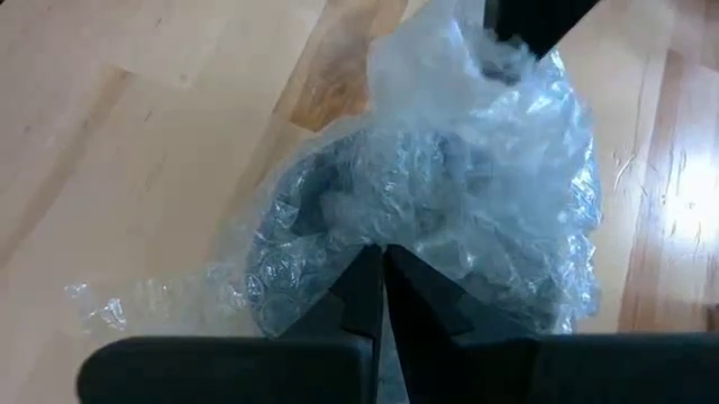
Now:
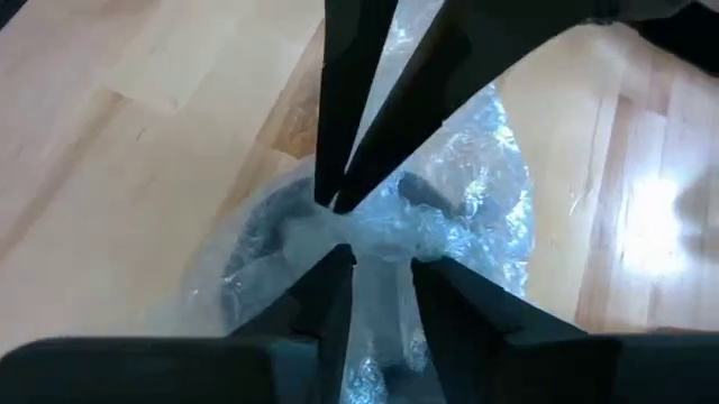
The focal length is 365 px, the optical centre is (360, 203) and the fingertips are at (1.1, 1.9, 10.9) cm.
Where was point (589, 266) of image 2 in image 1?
[637, 240]
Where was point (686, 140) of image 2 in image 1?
out of view
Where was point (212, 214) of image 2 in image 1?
[230, 193]
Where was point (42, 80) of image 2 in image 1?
[41, 59]
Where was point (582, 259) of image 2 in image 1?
[630, 232]
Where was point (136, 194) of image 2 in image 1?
[149, 179]
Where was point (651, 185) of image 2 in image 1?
[706, 149]
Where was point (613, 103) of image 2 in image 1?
[661, 62]
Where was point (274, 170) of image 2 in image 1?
[295, 143]
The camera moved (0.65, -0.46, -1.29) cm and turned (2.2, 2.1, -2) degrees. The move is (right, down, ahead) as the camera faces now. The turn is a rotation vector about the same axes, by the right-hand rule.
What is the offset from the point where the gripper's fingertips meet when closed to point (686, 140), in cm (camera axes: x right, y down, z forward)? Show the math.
Match in image 1: out of view, so can't triangulate
Depth by eye ≈ 22.8 cm
Right of the camera ≈ 20.7 cm
Down from the camera ≈ -4.0 cm
Offset = (right, down, depth) − fingertips = (20.7, -4.0, 22.8) − (1.1, 1.9, 10.9) = (19.6, -5.9, 11.9) cm
Would the fingertips close on that exact spot? no
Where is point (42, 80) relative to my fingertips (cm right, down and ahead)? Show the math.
Match in image 1: (41, 59)
Lens distortion: small
Without the rotation = (41, 59) rotated by (-2.2, -2.1, 2) degrees = (27, 59)
Parallax in y = 59 − 80 = -21 px
Pixels from centre = 59 − 203 = -144 px
Depth = (focal length × move down − pixels from centre × move ahead) ÷ parallax = (365 × (-0.46) − (-144) × (-1.29)) ÷ (-21) = (-167.9 − 185.76) ÷ (-21) = -353.66 ÷ (-21) = 16.8 cm
Right of the camera ≈ -14.8 cm
Down from the camera ≈ -5.8 cm
Offset = (right, down, depth) − fingertips = (-14.8, -5.8, 16.8) − (1.1, 1.9, 10.9) = (-15.9, -7.7, 5.9) cm
Would the fingertips close on that exact spot? no
